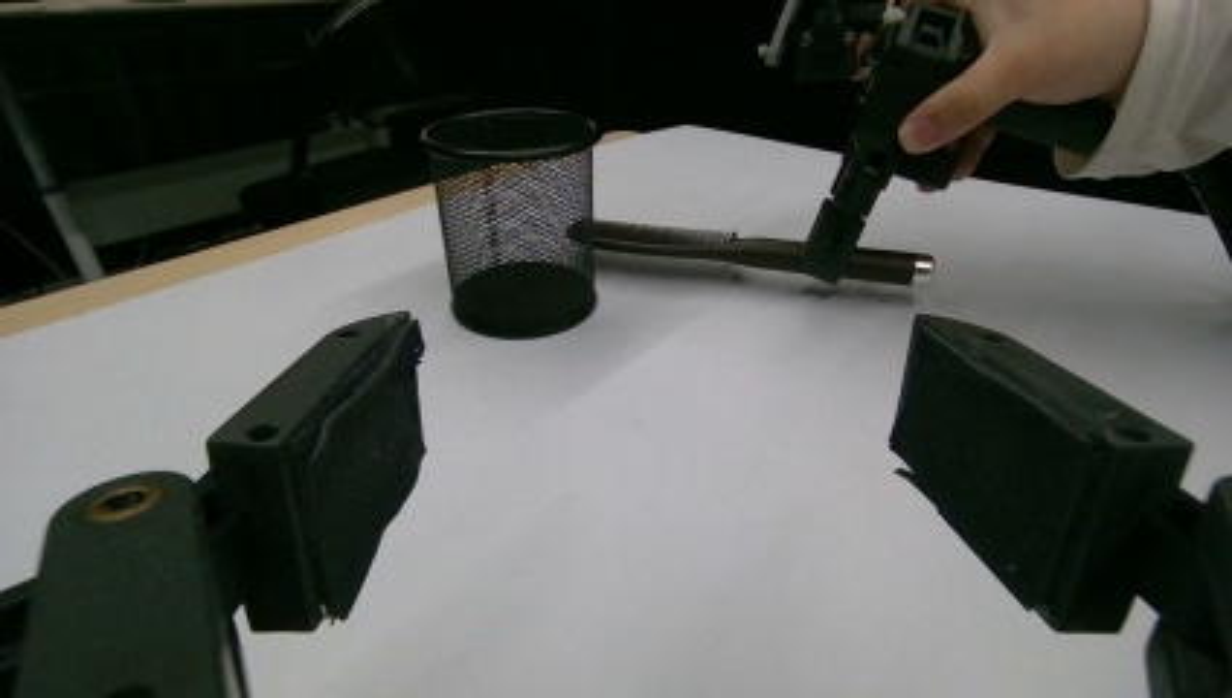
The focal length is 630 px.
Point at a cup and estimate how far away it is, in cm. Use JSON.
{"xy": [509, 155], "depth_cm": 27.9}
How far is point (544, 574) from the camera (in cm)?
21.2
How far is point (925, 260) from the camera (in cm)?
34.8
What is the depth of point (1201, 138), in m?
0.282
